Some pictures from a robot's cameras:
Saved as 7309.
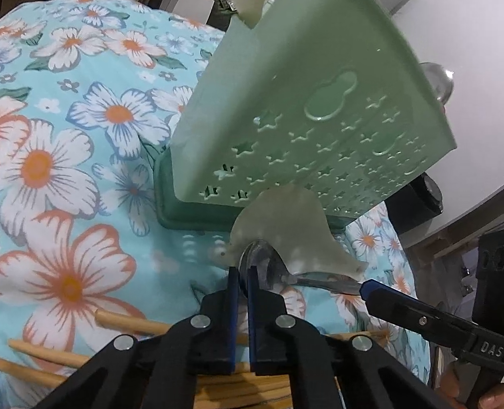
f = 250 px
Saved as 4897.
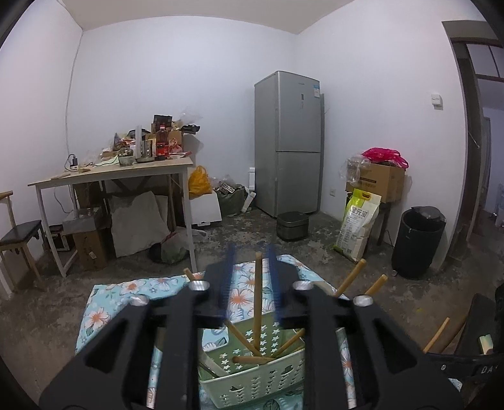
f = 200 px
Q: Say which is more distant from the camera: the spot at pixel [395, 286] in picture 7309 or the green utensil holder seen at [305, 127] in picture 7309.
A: spot at pixel [395, 286] in picture 7309
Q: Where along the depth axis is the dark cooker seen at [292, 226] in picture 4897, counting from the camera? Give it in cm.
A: 166.7
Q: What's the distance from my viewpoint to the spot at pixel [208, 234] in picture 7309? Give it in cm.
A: 14.0
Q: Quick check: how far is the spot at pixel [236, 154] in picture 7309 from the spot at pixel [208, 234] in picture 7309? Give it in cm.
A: 5.8
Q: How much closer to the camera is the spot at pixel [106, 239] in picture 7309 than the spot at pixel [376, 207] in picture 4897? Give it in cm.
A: 114.6
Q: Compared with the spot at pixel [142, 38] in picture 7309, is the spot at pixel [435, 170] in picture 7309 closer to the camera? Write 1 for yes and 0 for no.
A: 0
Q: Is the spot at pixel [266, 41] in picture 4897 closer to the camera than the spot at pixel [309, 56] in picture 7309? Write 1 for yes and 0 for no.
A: 0
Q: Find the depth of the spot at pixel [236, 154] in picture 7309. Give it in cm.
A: 10.0
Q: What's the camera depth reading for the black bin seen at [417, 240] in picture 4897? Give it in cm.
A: 93.5
